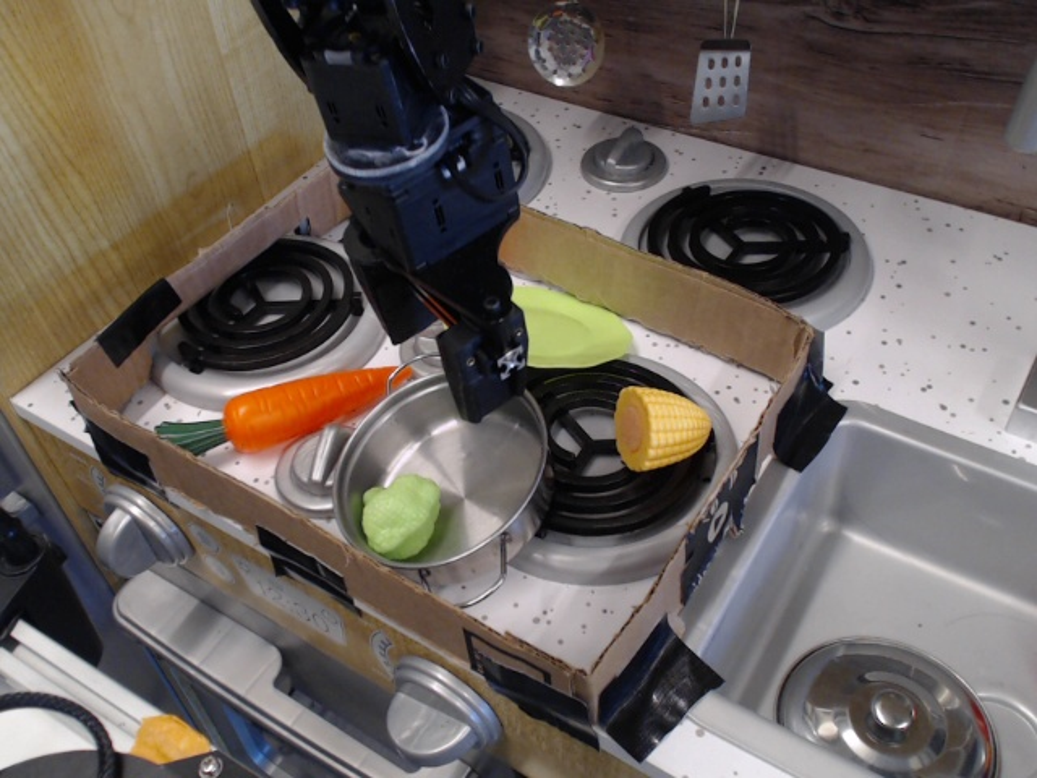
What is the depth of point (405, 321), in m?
0.396
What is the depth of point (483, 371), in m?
0.337
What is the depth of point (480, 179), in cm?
32.1
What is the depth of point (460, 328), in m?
0.328
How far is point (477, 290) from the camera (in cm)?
31.8
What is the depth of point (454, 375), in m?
0.343
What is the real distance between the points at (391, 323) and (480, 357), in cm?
7.3
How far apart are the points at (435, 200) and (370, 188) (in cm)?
2.1
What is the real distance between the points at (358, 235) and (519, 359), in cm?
8.5
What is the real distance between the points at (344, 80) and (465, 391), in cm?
11.4
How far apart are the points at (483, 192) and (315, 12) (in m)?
0.075
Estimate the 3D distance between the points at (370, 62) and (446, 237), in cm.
7.0
